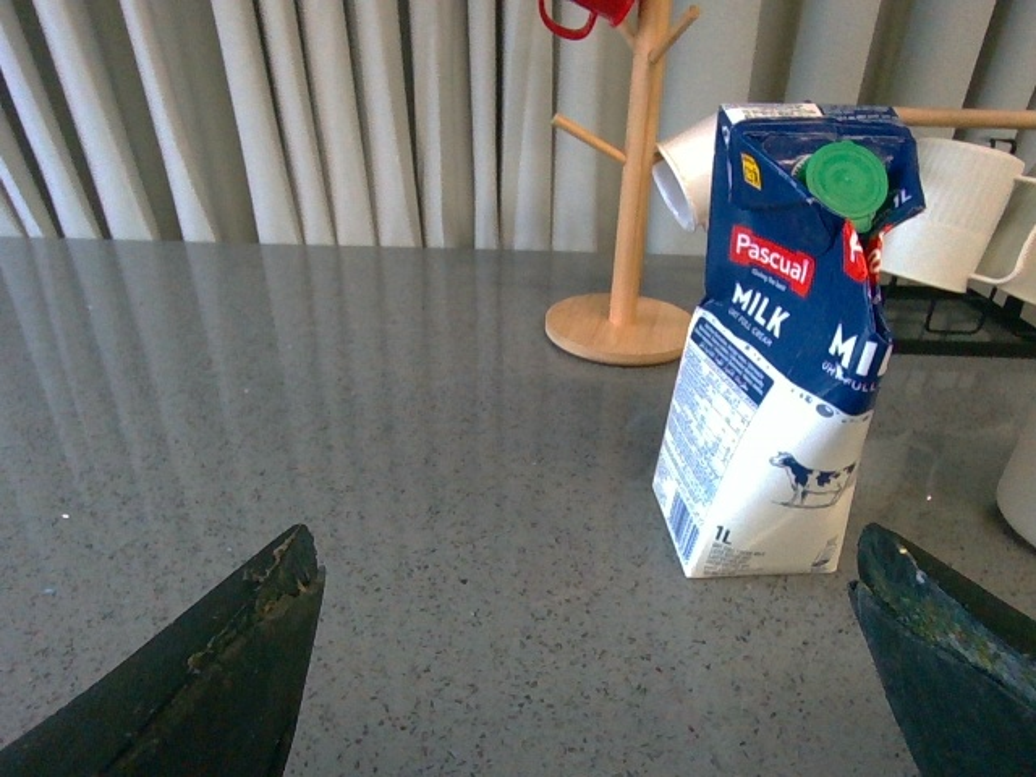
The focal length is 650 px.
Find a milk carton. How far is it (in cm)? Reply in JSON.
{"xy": [789, 340], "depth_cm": 25.2}
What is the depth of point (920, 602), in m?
0.083
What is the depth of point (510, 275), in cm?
67.2
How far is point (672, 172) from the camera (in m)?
0.470
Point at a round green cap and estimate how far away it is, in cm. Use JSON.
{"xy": [847, 177], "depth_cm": 22.9}
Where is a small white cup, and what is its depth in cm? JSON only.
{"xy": [936, 250], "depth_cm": 46.5}
